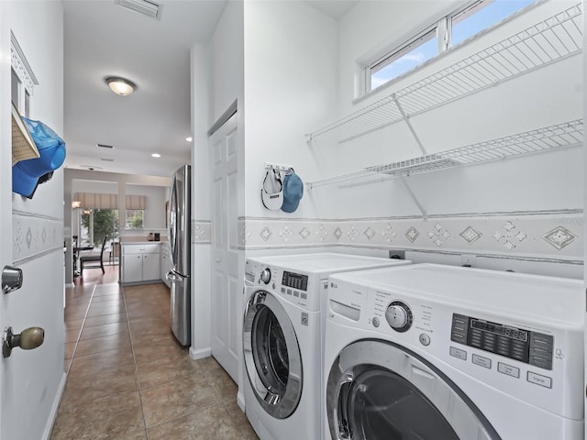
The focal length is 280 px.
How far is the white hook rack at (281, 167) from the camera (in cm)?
189.6
